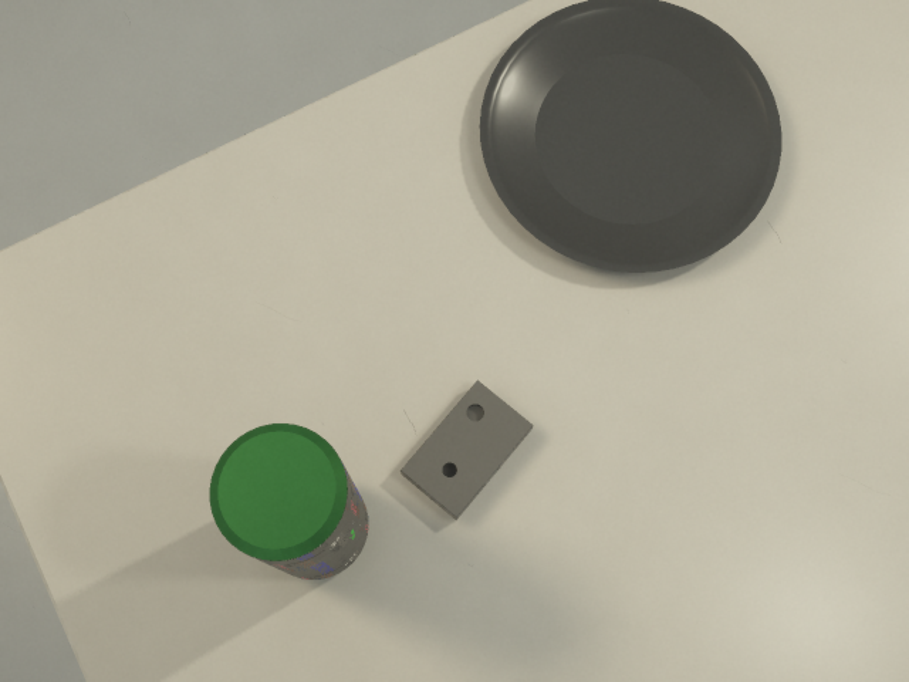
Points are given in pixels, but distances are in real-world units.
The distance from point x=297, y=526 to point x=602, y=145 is 12 inches.
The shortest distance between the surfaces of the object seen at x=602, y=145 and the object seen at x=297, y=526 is 6 inches.
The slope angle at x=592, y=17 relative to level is 22°.
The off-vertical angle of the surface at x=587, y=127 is 90°.
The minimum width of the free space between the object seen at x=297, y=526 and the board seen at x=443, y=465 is 1 inch.
